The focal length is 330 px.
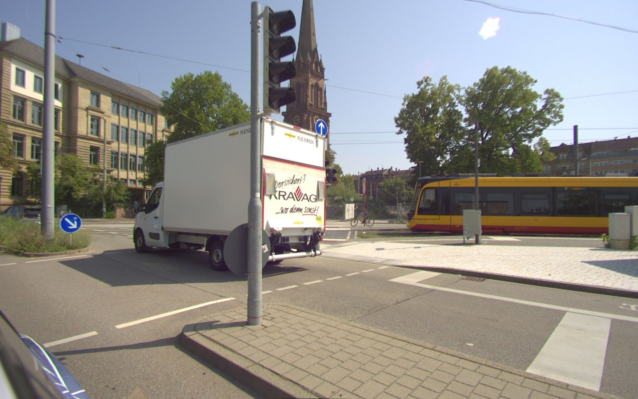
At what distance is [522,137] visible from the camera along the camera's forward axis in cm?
4366

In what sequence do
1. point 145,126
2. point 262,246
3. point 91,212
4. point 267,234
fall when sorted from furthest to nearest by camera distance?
point 145,126 > point 91,212 > point 262,246 > point 267,234

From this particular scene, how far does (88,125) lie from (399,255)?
54.7 m

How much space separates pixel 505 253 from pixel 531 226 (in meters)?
10.1

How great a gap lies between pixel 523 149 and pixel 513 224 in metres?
35.7

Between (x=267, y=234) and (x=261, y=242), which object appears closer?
(x=267, y=234)

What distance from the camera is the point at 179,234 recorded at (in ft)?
30.2

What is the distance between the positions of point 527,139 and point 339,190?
43923 mm

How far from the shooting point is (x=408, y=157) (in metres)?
47.4

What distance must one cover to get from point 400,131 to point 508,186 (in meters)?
34.5

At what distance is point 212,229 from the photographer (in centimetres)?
773

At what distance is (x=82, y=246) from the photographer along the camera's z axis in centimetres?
1063

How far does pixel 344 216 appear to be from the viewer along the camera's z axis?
7751 millimetres

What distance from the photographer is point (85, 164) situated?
49091 mm

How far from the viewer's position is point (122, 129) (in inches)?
2197

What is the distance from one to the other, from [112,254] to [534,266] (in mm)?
11824

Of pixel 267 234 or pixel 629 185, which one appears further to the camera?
pixel 629 185

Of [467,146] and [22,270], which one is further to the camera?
[467,146]

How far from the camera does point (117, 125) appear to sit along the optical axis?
54877 mm

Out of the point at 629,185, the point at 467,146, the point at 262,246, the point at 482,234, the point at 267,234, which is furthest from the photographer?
the point at 467,146

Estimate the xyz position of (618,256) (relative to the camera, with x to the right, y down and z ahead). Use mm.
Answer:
(9042, 1664, 9845)

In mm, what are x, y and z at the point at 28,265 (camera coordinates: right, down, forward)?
(-7430, 1695, 8619)

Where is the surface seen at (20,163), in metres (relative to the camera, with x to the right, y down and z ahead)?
(-36.68, -4.29, 41.36)
